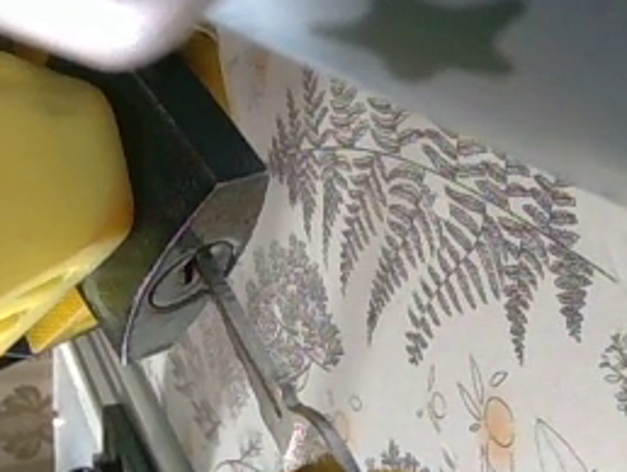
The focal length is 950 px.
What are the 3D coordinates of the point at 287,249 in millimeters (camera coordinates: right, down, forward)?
(-8, 4, 302)

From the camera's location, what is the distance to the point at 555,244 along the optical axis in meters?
0.18

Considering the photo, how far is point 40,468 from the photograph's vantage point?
2.615ft

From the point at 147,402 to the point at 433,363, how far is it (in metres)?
0.30

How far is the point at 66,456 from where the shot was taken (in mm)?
747

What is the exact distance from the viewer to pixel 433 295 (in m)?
0.22

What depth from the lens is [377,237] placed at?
9.73 inches

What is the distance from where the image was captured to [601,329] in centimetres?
17.2

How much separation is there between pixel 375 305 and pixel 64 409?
1.791 feet

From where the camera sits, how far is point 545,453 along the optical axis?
7.49 inches

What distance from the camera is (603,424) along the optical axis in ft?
0.57

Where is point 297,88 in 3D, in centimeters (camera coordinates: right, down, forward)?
(-0.5, -4.5, 28.5)

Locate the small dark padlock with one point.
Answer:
(183, 242)

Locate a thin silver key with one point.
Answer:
(275, 390)

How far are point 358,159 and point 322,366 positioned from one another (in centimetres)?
6.8
